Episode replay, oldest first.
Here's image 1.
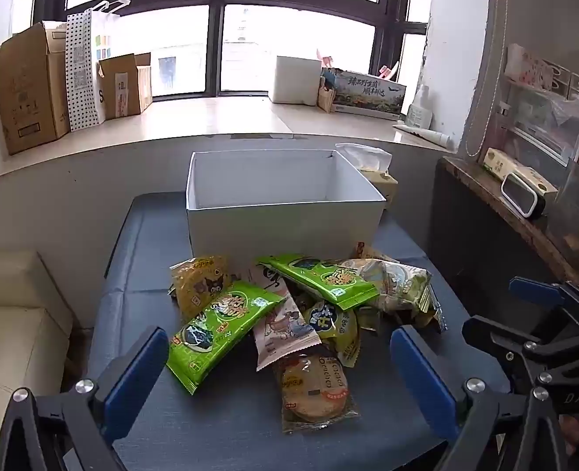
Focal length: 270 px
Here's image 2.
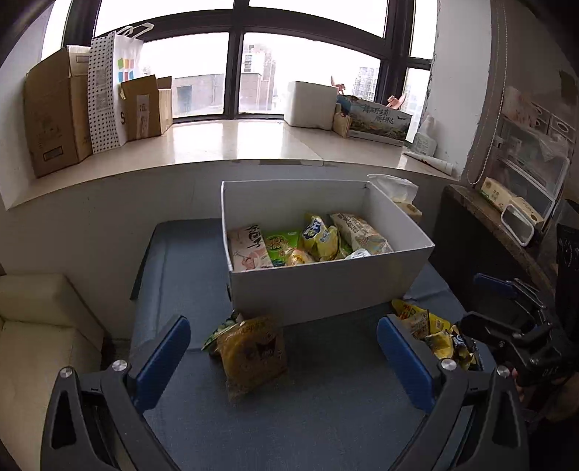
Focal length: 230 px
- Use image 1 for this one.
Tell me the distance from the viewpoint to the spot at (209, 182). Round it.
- 51 cm
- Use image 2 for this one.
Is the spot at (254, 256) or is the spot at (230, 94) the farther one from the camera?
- The spot at (230, 94)
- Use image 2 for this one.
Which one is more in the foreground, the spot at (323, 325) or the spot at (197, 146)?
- The spot at (323, 325)
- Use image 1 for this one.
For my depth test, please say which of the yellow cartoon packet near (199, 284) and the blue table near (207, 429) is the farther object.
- The yellow cartoon packet
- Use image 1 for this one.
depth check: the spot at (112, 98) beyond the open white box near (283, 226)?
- Yes
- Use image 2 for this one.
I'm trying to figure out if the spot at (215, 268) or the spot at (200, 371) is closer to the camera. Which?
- The spot at (200, 371)
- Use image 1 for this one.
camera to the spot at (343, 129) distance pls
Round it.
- 67 cm
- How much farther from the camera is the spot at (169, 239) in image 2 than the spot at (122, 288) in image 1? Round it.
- 6 cm
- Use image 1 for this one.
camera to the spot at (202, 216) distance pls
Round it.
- 33 cm
